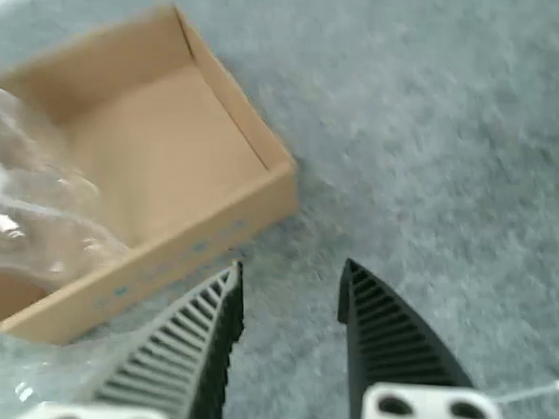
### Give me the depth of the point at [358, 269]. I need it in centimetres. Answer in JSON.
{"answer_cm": 12.3}

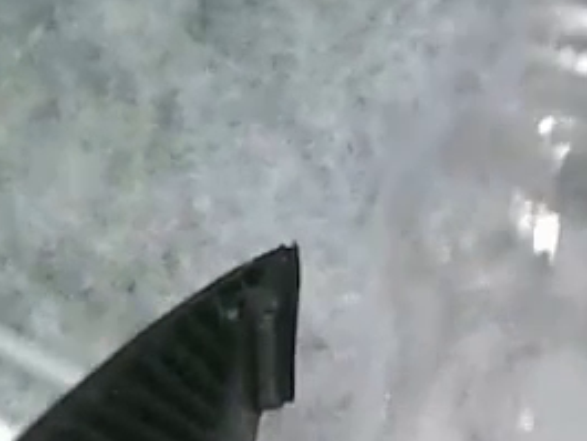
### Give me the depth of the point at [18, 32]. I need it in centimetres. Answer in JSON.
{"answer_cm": 13.6}

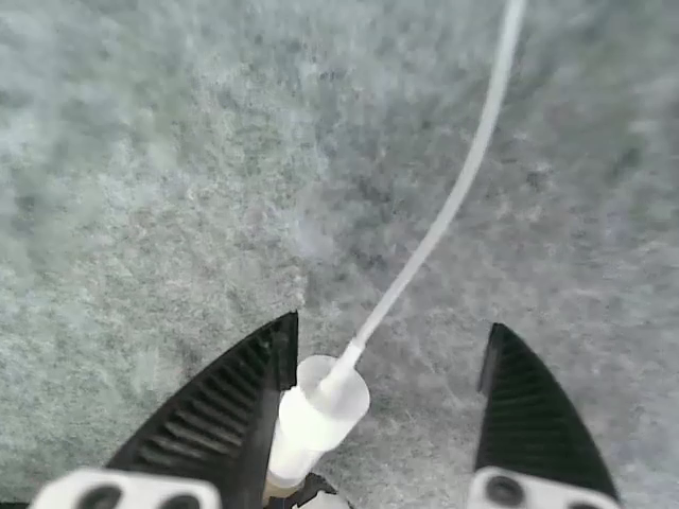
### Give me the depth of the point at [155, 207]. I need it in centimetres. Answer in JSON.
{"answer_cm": 12.7}

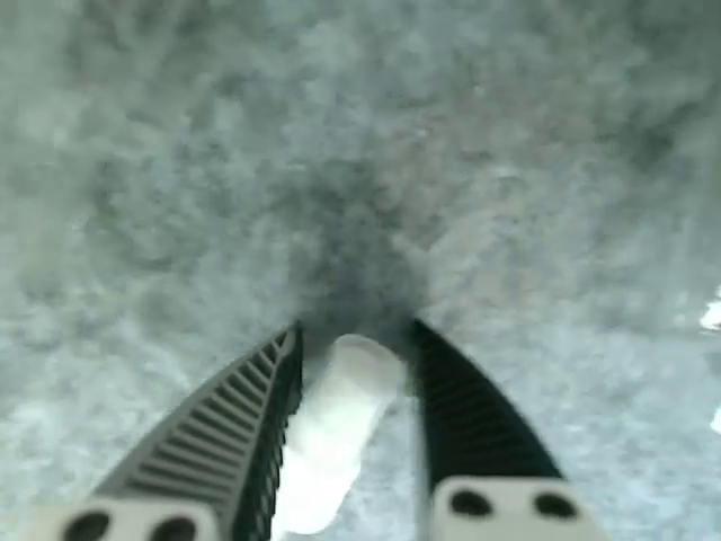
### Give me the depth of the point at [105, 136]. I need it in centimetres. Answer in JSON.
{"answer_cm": 10.8}

